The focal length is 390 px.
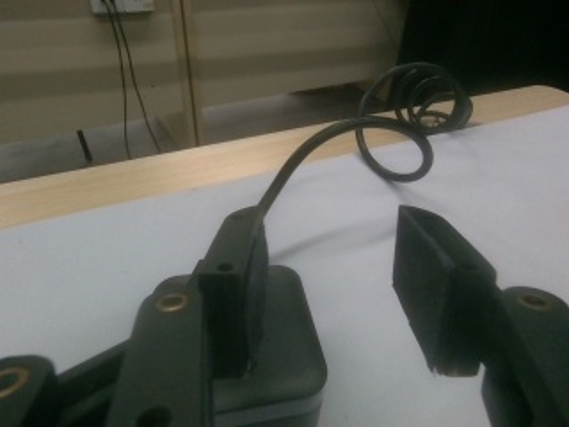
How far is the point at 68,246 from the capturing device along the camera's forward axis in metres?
0.25

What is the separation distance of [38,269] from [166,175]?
145mm

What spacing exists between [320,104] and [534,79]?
39.80 inches

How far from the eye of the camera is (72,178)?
34.9 cm

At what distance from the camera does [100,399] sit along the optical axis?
64 mm

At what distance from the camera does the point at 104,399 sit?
6.5 centimetres

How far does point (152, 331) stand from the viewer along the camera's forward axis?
2.55 inches

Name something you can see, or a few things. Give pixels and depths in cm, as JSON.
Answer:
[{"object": "socket", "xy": [290, 356], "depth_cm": 13.3}]

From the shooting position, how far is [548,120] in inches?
17.26

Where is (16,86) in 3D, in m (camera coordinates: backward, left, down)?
(-1.123, 0.770, -0.367)

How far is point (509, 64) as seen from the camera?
3.842 feet

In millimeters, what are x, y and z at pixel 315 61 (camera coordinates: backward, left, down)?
(-1512, -123, -597)

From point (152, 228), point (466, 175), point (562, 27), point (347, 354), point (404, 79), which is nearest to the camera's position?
point (347, 354)

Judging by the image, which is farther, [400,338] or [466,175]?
[466,175]

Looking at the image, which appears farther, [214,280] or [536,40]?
[536,40]

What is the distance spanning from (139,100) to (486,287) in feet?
4.52

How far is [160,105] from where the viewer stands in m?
1.34

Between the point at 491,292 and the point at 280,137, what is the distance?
1.196ft
